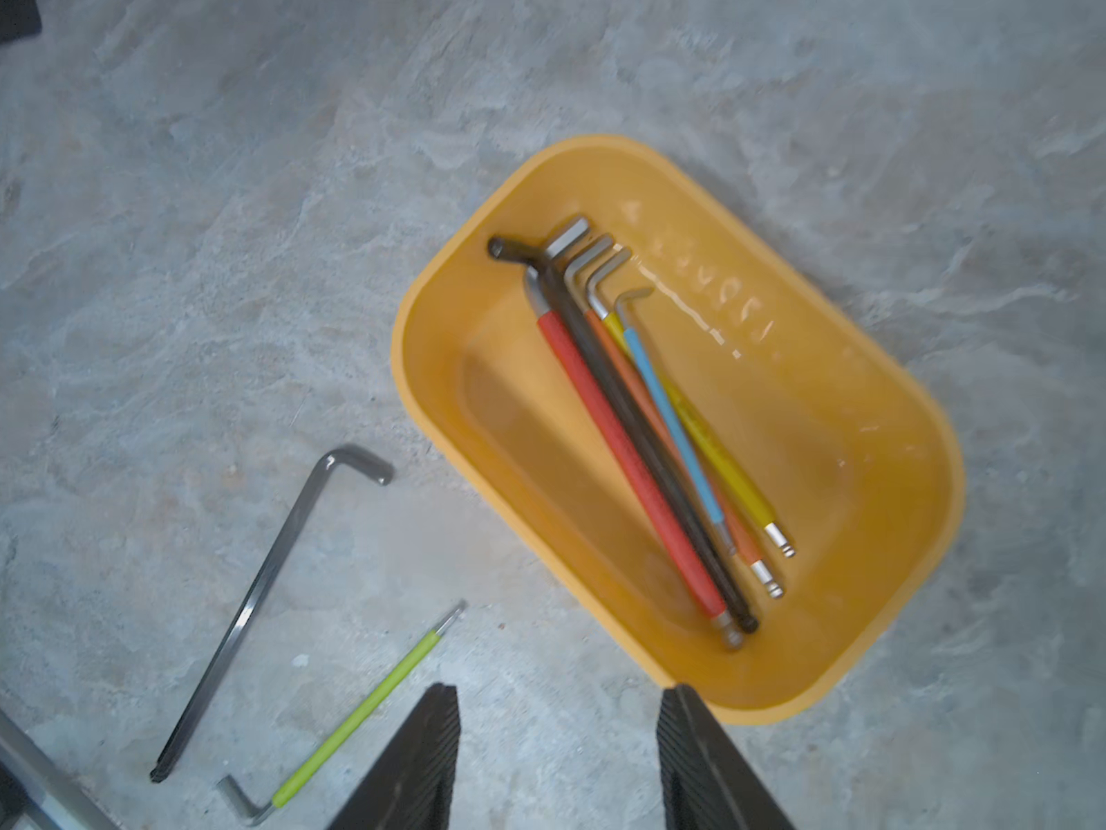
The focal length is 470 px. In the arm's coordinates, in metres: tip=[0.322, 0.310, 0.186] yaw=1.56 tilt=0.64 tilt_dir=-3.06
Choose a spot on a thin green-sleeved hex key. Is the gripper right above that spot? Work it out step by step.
Thin green-sleeved hex key: at (357, 717)
Spot straight below the gripper: (579, 605)
Error right in the picture ≈ -0.126 m
Error up in the picture ≈ -0.069 m
Picture right, in the arm's axes = (cos(yaw), sin(yaw)) = (cos(1.56), sin(1.56)) = (0.011, 1.000)
Picture up, in the arm's axes = (-sin(yaw), cos(yaw)) = (-1.000, 0.011)
Move = error right × picture right + error up × picture up = -0.126 × (0.011, 1.000) + (-0.069) × (-1.000, 0.011) = (0.068, -0.127) m
Goal = tip + move = (0.322, 0.310) + (0.068, -0.127) = (0.390, 0.183) m
Length of the move = √(0.068² + (-0.127)²) = 0.144 m
Lined up (within 0.02 m)? 0.144 ≥ 0.02, so no
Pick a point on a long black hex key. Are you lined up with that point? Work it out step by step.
Long black hex key: at (250, 610)
Spot straight below the gripper: (579, 605)
Error right in the picture ≈ -0.196 m
Error up in the picture ≈ -0.018 m
Picture right, in the arm's axes = (cos(yaw), sin(yaw)) = (cos(1.56), sin(1.56)) = (0.011, 1.000)
Picture up, in the arm's axes = (-sin(yaw), cos(yaw)) = (-1.000, 0.011)
Move = error right × picture right + error up × picture up = -0.196 × (0.011, 1.000) + (-0.018) × (-1.000, 0.011) = (0.016, -0.196) m
Goal = tip + move = (0.322, 0.310) + (0.016, -0.196) = (0.338, 0.114) m
Length of the move = √(0.016² + (-0.196)²) = 0.197 m
Lined up (within 0.02 m)? 0.197 ≥ 0.02, so no
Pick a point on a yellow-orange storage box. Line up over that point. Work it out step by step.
Yellow-orange storage box: at (416, 375)
Spot straight below the gripper: (579, 605)
Error right in the picture ≈ -0.082 m
Error up in the picture ≈ 0.098 m
Picture right, in the arm's axes = (cos(yaw), sin(yaw)) = (cos(1.56), sin(1.56)) = (0.011, 1.000)
Picture up, in the arm's axes = (-sin(yaw), cos(yaw)) = (-1.000, 0.011)
Move = error right × picture right + error up × picture up = -0.082 × (0.011, 1.000) + 0.098 × (-1.000, 0.011) = (-0.099, -0.081) m
Goal = tip + move = (0.322, 0.310) + (-0.099, -0.081) = (0.223, 0.229) m
Length of the move = √((-0.099)² + (-0.081)²) = 0.128 m
Lined up already (within 0.02 m)? 0.128 ≥ 0.02, so no
